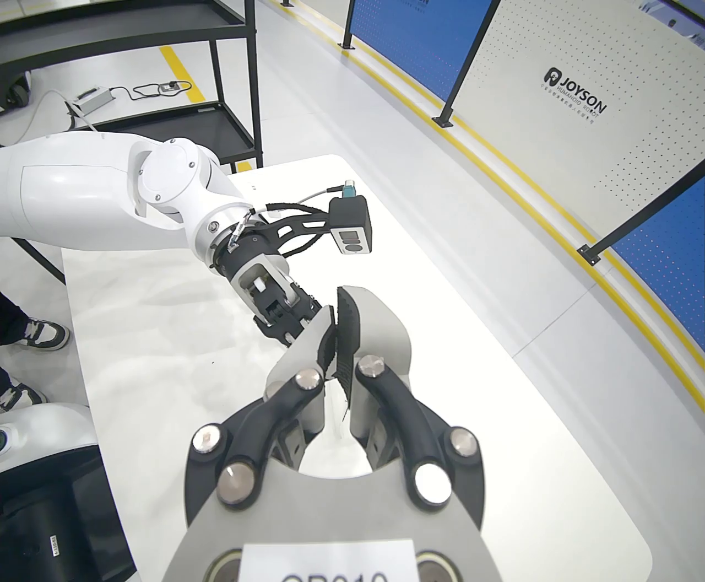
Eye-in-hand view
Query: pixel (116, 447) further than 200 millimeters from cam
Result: Yes
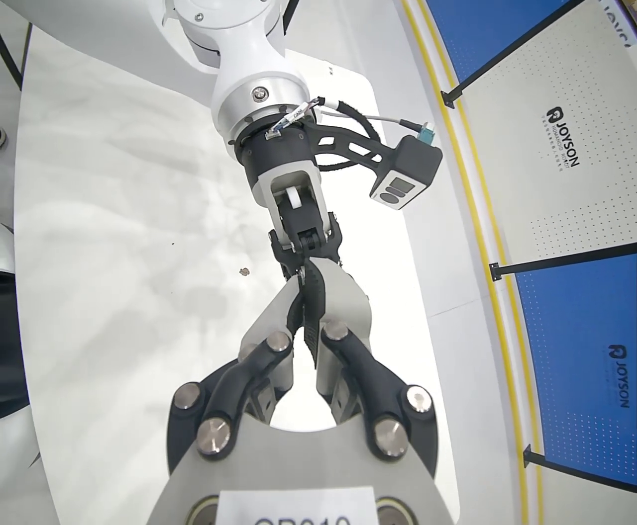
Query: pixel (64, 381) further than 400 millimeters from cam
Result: No
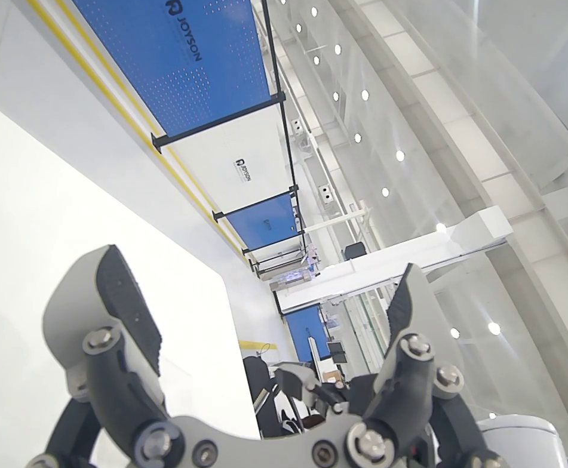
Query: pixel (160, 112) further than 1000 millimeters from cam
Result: Yes
